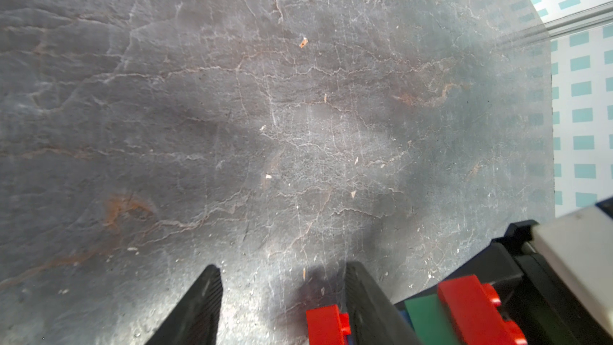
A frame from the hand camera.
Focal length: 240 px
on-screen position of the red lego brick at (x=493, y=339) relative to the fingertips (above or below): below
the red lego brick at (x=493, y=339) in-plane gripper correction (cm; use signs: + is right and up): [9.4, -3.3]
